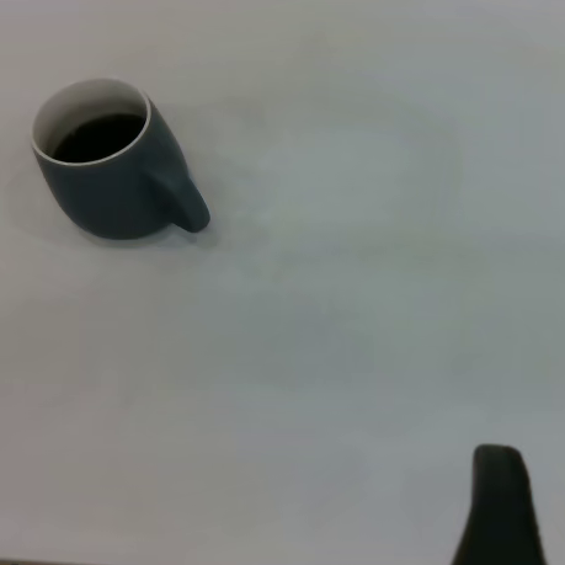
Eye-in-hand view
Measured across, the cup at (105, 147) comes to 91 mm.
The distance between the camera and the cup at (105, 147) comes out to 546 mm.
